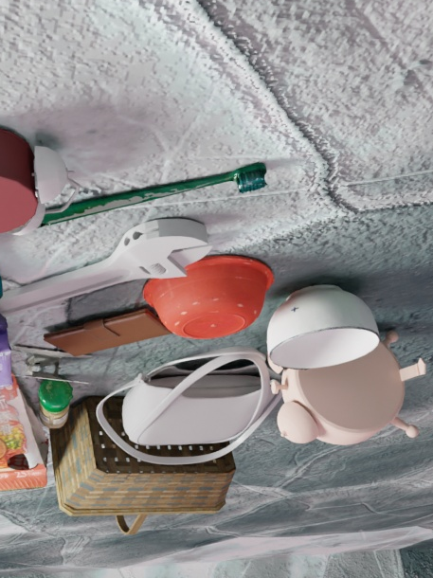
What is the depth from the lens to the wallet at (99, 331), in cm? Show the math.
Opposite edges: (52, 344), (159, 318)
Physical size across the line of sight ≈ 12.0 cm
Apparent size = √((159 − 52)² + (344 − 318)²) = 110 px
Focal length ≈ 870 px
Distance = focal length × physical size ÷ apparent size = 870 × 12.0 ÷ 110 = 94.9 cm
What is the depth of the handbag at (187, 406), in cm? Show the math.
Opposite edges: (104, 433), (269, 369)
Physical size across the line of sight ≈ 21.7 cm
Apparent size = √((269 − 104)² + (433 − 369)²) = 177 px
Distance = focal length × physical size ÷ apparent size = 870 × 21.7 ÷ 177 = 106.7 cm
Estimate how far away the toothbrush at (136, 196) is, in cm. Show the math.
Opposite edges: (41, 221), (265, 174)
Physical size across the line of sight ≈ 18.1 cm
Apparent size = √((265 − 41)² + (221 − 174)²) = 229 px
Distance = focal length × physical size ÷ apparent size = 870 × 18.1 ÷ 229 = 68.8 cm
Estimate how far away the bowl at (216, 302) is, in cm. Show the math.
Opposite edges: (159, 318), (272, 271)
Physical size across the line of sight ≈ 12.1 cm
Apparent size = √((272 − 159)² + (318 − 271)²) = 122 px
Distance = focal length × physical size ÷ apparent size = 870 × 12.1 ÷ 122 = 86.3 cm
